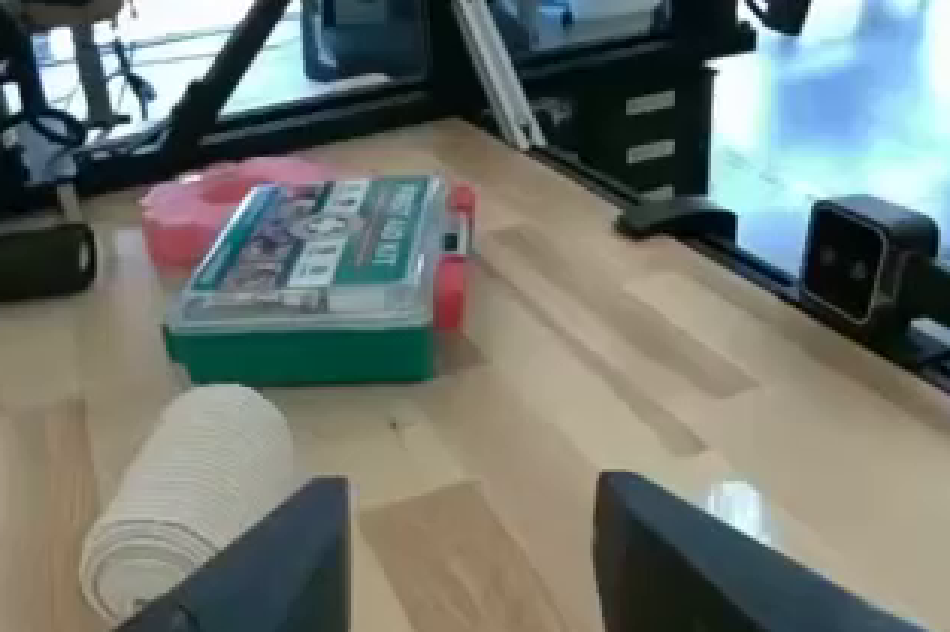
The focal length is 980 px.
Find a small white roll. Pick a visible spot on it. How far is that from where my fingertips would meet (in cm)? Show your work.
Where the fingertips would meet: pixel (482, 520), depth ≈ 11.0 cm
Small white roll: pixel (213, 473), depth ≈ 31.1 cm
Forward = object depth - fingertip depth = 31.1 - 11.0 = 20.1 cm
Right of the fingertips ≈ -6.7 cm
Down from the fingertips ≈ 2.0 cm
Distance = sqrt(forward^2 + right^2 + down^2) = sqrt(20.1^2 + (-6.7)^2 + 2.0^2) = 21.3 cm
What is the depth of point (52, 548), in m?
0.361
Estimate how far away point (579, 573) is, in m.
0.318
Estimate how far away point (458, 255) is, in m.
0.456
